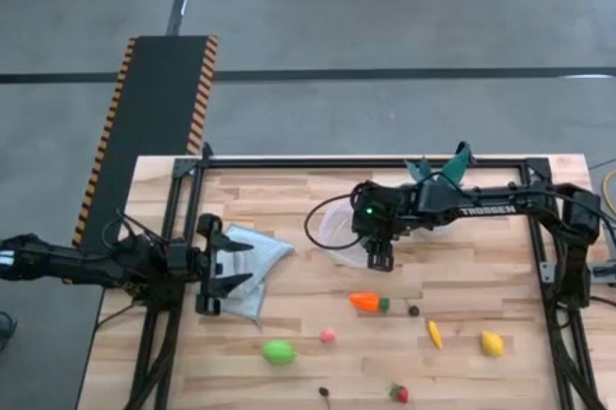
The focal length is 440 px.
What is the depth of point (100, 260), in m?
0.841
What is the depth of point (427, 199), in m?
0.791
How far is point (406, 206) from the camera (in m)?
0.823
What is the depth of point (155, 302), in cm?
92.2
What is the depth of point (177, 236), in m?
0.770
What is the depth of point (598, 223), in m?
0.693
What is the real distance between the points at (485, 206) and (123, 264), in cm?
61.7
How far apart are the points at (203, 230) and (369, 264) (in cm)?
33.3
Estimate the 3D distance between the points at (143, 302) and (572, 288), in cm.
87.5
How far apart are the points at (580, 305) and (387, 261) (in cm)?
42.0
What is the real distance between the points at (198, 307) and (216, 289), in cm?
4.3
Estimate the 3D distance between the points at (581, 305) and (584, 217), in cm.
32.6
